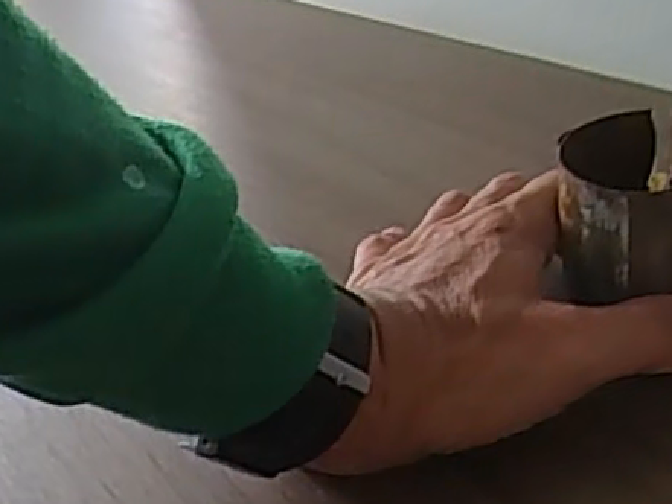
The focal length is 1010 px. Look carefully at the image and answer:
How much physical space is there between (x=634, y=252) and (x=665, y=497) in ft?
0.242

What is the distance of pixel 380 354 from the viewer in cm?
29.1

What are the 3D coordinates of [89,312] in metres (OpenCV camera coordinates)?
(-0.057, 0.014, 0.233)

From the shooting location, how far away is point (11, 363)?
0.234 meters

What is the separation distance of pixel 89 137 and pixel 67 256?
0.027 meters

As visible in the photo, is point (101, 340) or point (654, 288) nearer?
point (101, 340)

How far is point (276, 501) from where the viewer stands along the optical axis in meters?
0.318

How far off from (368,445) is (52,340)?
0.106 metres

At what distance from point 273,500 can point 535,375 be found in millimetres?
92

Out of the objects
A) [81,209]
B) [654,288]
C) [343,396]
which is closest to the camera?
[81,209]

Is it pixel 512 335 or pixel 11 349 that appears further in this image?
pixel 512 335

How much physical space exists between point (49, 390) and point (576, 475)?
16.2 cm

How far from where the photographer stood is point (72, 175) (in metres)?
0.225

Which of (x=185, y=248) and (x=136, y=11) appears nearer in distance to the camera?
(x=185, y=248)

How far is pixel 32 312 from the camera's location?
0.228 meters

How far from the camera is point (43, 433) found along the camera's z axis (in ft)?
1.204

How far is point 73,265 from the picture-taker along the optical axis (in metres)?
0.227

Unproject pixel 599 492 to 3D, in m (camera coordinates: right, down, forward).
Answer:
(0.079, 0.072, 0.306)

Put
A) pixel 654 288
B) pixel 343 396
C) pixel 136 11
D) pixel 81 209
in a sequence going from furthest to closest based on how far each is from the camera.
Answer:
pixel 136 11
pixel 654 288
pixel 343 396
pixel 81 209

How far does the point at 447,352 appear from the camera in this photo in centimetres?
29.7

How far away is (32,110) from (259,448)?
118 millimetres

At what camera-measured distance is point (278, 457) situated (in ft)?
0.947

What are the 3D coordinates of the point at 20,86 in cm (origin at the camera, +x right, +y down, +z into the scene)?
(-6.8, -3.6, 21.6)
